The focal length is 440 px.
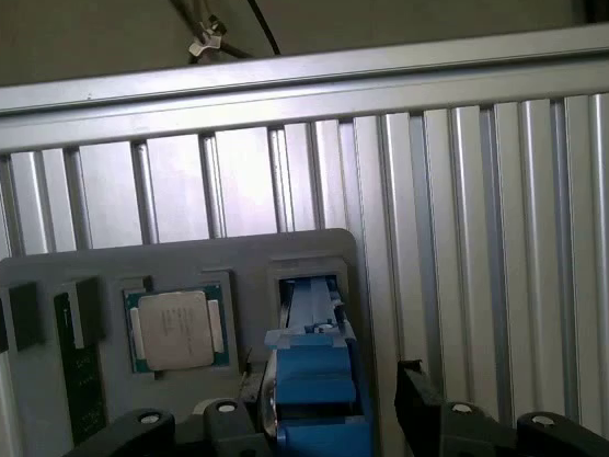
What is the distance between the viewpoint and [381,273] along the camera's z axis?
0.824 ft

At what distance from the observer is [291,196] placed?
0.251 meters

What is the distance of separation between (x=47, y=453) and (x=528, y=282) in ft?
0.977

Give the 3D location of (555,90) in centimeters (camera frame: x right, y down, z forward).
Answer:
(14.6, -8.0, 25.4)

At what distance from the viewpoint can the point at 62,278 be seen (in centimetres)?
23.7

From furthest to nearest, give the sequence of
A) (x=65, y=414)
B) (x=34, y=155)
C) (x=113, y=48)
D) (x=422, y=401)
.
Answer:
(x=113, y=48) > (x=34, y=155) > (x=65, y=414) > (x=422, y=401)

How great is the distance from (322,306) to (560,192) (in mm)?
168

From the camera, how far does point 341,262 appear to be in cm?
23.9

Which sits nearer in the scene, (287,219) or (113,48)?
(287,219)

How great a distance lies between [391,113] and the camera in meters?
0.253

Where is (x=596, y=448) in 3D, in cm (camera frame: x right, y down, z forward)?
(6.3, 4.7, 9.1)

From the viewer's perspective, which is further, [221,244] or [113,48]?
[113,48]

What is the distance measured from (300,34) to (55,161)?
0.912 meters

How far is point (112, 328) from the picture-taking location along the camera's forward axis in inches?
9.46

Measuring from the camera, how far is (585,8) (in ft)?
3.442

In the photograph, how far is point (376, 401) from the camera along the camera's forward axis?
251 millimetres

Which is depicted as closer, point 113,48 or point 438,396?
point 438,396

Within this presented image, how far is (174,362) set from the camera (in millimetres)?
233

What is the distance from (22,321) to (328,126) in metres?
0.198

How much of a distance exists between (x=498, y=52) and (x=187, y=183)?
19.4 cm

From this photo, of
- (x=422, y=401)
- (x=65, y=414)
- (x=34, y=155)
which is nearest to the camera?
(x=422, y=401)

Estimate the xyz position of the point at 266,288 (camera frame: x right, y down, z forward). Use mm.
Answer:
(-21, 34, 241)

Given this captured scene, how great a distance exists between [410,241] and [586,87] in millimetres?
136
